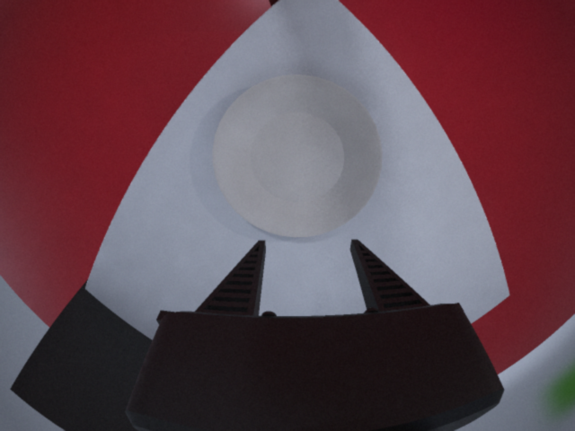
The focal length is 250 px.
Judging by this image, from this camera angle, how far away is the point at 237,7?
2.443ft

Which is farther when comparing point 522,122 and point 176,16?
point 522,122

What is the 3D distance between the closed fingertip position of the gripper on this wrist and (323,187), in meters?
0.191

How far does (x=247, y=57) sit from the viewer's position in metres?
0.247

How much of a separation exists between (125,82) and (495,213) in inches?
81.85

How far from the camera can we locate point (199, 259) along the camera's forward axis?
389mm

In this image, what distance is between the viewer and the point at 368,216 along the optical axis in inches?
13.23

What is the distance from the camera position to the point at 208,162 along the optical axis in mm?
311

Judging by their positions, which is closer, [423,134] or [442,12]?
[423,134]

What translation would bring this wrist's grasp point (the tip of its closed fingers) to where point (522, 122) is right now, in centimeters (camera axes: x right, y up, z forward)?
(123.5, 51.0, 70.4)

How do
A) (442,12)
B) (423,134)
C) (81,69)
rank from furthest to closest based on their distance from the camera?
(81,69) → (442,12) → (423,134)

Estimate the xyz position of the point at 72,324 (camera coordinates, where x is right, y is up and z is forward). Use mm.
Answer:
(-504, -256, 391)

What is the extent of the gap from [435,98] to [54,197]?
2334 millimetres

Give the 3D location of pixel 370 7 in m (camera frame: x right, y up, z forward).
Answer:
(0.332, 0.830, 0.715)

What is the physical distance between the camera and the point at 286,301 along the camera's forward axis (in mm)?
423

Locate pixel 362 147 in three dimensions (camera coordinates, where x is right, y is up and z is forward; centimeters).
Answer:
(8.9, 8.0, 27.9)

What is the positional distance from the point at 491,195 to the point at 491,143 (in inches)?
11.81

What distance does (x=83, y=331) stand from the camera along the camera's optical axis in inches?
15.90

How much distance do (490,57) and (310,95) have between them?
120.1 cm

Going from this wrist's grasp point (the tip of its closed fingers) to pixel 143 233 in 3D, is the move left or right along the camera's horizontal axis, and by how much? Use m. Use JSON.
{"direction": "left", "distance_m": 0.255}

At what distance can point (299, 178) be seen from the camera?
0.311 m

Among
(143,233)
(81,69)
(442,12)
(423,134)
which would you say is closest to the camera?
(423,134)

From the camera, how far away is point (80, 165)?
1096 millimetres

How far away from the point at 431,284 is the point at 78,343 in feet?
2.501

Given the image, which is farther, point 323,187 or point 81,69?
point 81,69
